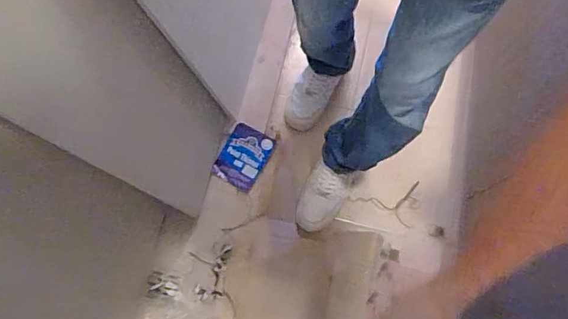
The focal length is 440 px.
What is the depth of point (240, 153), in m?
1.11
